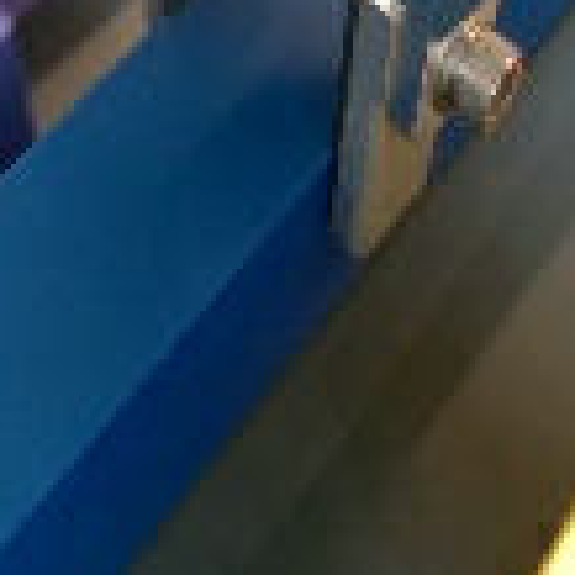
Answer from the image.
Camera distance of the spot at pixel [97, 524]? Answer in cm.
13.7
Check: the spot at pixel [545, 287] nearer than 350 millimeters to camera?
yes
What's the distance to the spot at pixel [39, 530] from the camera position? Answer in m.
0.121
